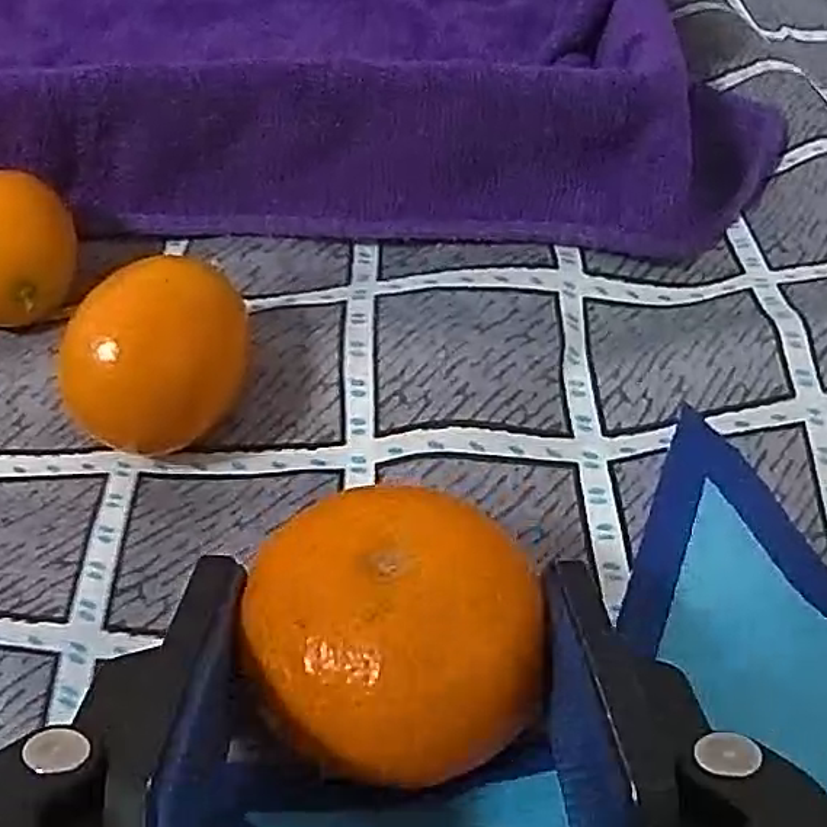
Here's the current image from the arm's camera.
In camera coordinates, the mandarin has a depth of 0.098 metres.
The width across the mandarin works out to 0.037 metres.
